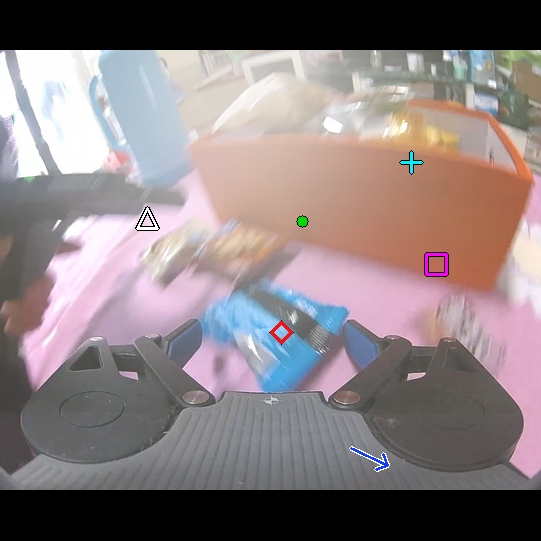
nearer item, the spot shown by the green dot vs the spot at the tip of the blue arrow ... The spot at the tip of the blue arrow.
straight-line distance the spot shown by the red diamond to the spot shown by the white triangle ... 0.350 meters.
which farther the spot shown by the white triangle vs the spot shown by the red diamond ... The spot shown by the white triangle.
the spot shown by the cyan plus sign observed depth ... 0.125 meters.
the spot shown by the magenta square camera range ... 0.165 meters.
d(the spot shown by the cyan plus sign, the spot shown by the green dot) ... 0.108 meters.
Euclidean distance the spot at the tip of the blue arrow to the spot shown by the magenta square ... 0.171 meters.
